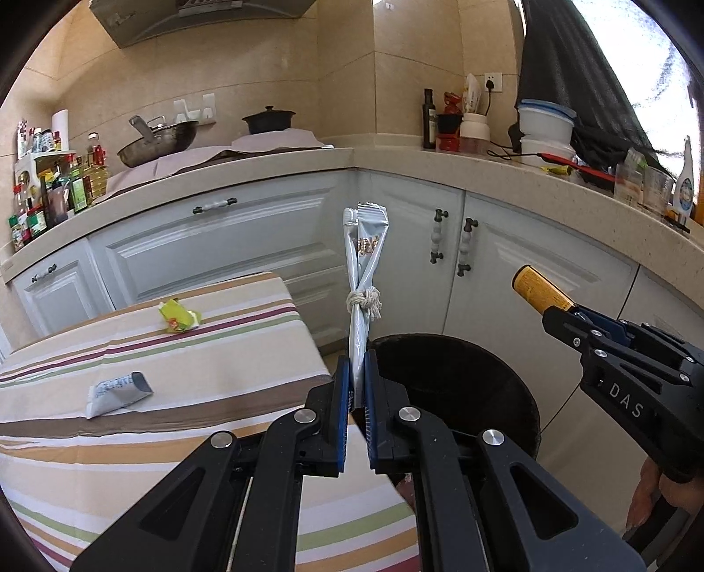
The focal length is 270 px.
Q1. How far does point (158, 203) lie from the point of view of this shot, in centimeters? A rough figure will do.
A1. The depth is 50 cm.

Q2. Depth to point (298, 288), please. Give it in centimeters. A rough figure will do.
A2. It's 86 cm away.

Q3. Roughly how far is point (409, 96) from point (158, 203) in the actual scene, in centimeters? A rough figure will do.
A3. That's roughly 86 cm.

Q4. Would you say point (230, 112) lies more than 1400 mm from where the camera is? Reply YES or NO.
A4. NO.

